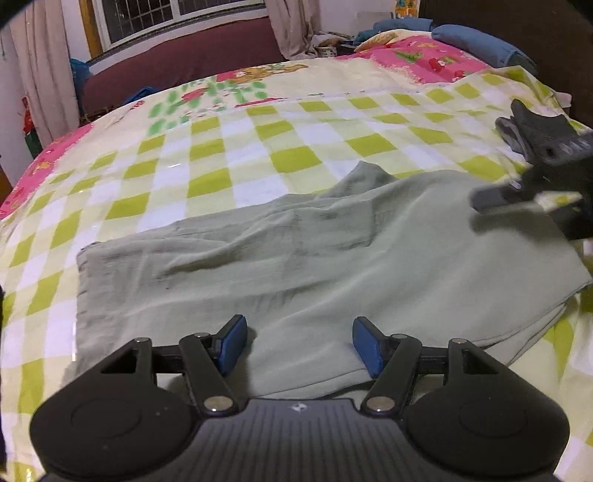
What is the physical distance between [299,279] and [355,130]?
12.11 inches

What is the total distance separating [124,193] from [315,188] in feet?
0.862

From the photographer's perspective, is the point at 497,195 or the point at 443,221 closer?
the point at 497,195

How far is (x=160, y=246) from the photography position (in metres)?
0.184

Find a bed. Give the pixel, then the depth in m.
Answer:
(259, 148), 0.365 m

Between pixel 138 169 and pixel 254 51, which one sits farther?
pixel 254 51

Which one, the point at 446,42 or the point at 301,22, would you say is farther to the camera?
the point at 301,22

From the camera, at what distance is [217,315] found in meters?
0.157

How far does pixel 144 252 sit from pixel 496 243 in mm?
253

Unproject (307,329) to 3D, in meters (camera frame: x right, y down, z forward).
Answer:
(0.004, 0.039, 0.147)

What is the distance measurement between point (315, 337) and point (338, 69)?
0.853 meters

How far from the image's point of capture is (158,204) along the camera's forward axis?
296 mm

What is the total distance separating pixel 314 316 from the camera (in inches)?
5.92

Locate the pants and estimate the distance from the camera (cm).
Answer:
(296, 252), 18.2 cm

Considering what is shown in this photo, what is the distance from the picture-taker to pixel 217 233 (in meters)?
0.201

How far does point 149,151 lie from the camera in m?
0.421

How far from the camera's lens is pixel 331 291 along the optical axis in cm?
16.4

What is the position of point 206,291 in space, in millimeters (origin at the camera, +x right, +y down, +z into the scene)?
(-58, 21, 166)

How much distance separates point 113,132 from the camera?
57.5 centimetres
